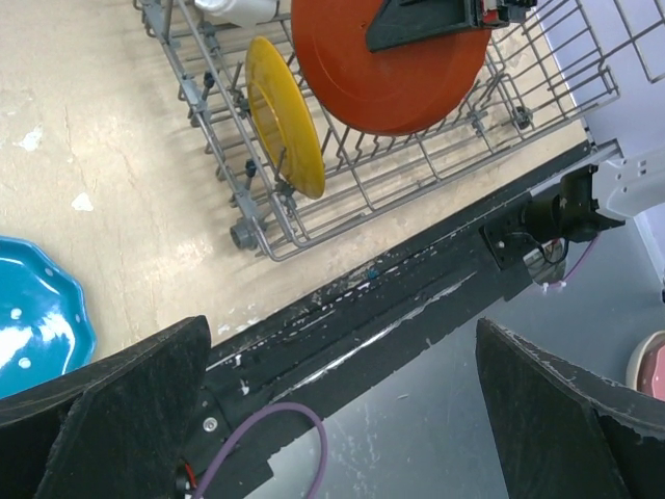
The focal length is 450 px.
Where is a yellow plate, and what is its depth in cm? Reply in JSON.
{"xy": [278, 109], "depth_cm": 36.1}
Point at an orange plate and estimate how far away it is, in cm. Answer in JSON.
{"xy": [389, 90], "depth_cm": 32.3}
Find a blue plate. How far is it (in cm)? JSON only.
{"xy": [3, 326], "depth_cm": 37.3}
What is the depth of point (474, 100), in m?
0.654
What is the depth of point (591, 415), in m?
0.073
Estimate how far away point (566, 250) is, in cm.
69.2
